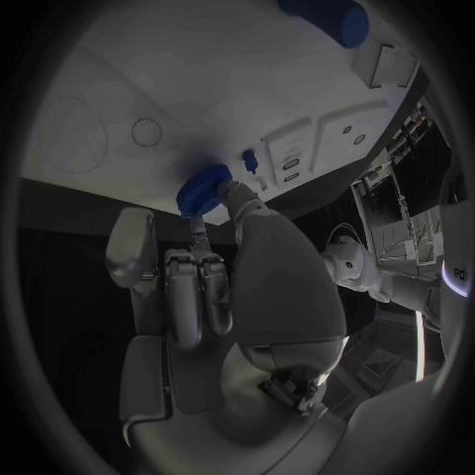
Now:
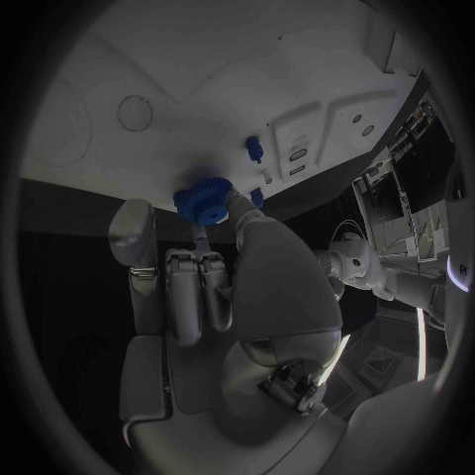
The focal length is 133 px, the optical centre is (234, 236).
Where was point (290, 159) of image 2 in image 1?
[284, 168]
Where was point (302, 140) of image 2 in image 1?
[294, 151]
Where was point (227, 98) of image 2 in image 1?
[225, 119]
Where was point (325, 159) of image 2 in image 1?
[318, 167]
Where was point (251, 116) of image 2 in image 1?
[247, 133]
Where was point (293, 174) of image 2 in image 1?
[287, 181]
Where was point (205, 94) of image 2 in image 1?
[206, 117]
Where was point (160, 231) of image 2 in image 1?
[163, 231]
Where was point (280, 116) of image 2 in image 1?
[273, 131]
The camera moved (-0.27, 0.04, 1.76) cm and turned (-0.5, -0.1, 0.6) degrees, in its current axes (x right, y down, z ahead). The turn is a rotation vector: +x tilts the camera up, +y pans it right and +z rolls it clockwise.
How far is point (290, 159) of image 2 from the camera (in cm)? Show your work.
Same point in image 1: (284, 168)
Lens distortion: too large to triangulate
Depth by eye ~ 14.7 cm
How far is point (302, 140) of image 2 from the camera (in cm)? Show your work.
Same point in image 1: (294, 151)
Lens distortion: too large to triangulate
Depth by eye ~ 11.8 cm
